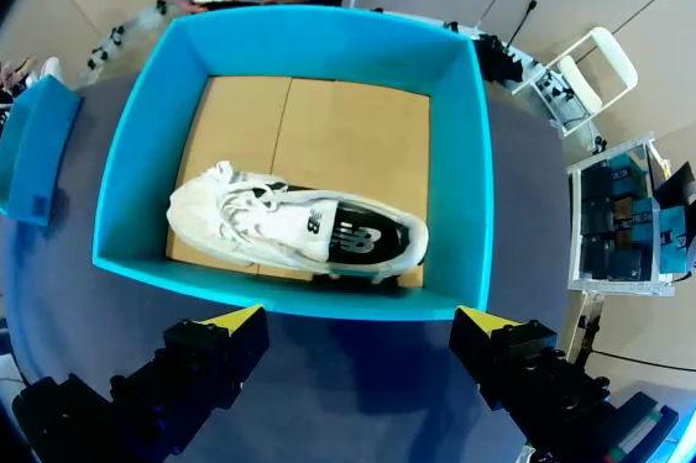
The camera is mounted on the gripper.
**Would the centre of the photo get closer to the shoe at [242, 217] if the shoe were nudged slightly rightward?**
yes

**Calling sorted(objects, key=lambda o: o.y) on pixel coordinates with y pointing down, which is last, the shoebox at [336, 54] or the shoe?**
the shoe

